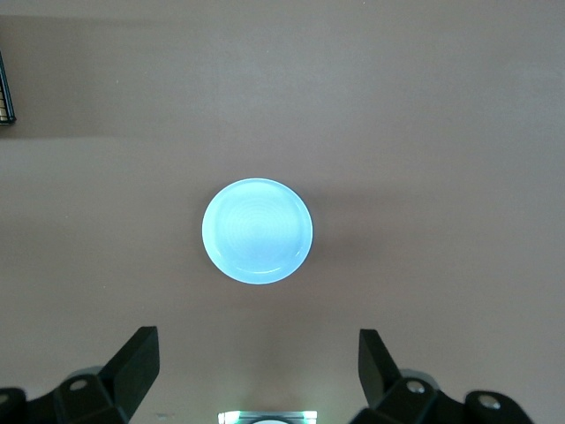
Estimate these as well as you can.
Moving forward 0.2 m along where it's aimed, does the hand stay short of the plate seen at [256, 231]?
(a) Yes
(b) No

(a)

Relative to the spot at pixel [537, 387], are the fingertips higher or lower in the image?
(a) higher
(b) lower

(a)

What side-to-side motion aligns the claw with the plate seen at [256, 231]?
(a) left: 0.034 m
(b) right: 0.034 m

(a)

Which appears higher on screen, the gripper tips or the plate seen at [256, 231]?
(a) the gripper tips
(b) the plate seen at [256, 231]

(b)

